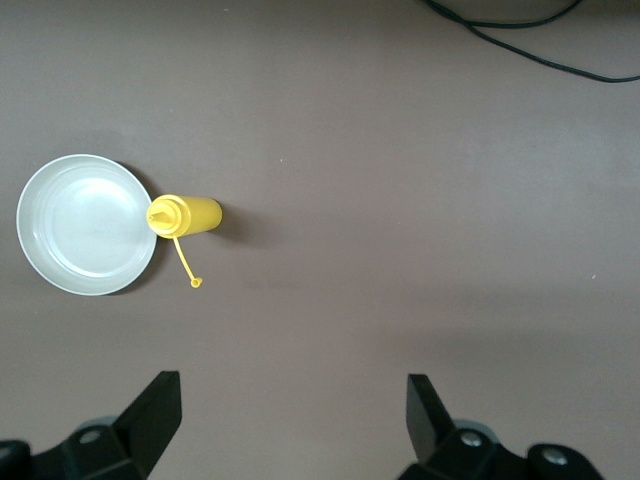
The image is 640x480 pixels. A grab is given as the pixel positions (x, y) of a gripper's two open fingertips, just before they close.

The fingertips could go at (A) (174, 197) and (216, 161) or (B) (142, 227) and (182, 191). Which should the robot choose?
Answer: B

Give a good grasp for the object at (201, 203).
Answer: [[166, 185], [168, 253]]

